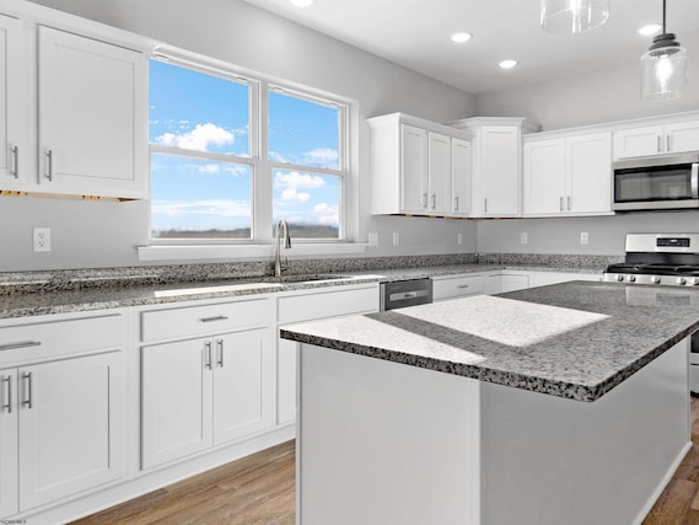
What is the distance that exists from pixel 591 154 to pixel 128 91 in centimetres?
370

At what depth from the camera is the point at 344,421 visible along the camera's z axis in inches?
56.0

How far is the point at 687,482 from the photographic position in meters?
2.42

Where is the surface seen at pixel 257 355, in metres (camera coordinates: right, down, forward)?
(-0.48, 0.49, 2.76)

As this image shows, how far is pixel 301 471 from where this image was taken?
1.54 meters

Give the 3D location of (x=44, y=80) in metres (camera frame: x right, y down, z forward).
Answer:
(-1.29, -0.77, 2.28)

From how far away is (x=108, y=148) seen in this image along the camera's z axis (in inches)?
97.4

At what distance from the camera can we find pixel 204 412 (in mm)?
2551

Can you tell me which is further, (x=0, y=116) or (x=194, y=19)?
(x=194, y=19)

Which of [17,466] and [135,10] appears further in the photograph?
[135,10]

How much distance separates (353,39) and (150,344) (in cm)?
282

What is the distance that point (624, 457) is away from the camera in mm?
1841

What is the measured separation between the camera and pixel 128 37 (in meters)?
2.51

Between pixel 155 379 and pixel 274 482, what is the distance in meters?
0.74

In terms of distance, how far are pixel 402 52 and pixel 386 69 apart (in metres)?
0.23

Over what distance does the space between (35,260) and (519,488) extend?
7.80 feet

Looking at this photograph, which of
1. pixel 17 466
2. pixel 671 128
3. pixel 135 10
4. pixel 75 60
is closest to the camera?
pixel 17 466

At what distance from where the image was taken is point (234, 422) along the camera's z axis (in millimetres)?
2674

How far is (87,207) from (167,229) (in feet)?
1.72

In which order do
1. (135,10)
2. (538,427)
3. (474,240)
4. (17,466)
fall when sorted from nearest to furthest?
(538,427) < (17,466) < (135,10) < (474,240)

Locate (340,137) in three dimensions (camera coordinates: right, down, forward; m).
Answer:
(-0.07, -1.02, 4.27)

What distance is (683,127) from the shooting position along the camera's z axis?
3.97 metres

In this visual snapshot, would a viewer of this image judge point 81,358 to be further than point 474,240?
No
